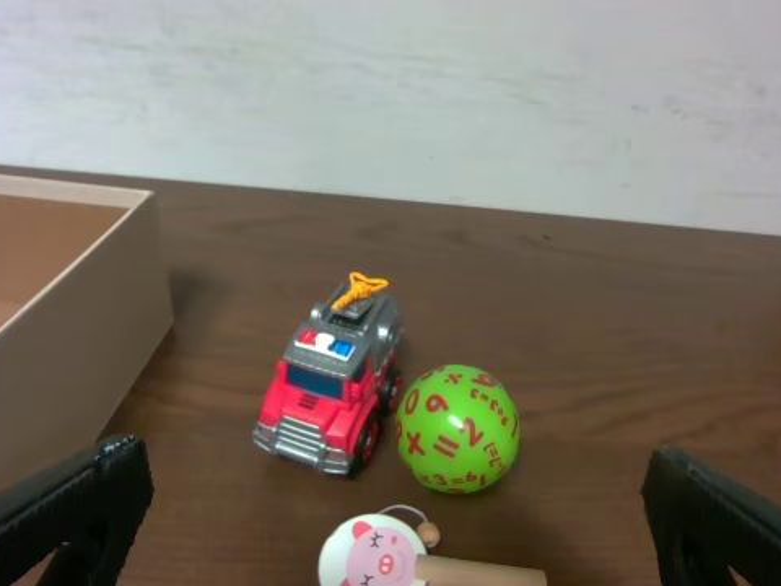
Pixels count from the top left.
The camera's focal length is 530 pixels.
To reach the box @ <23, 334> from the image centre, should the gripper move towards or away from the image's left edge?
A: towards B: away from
A: towards
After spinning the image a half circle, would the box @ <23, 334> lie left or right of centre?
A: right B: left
A: right
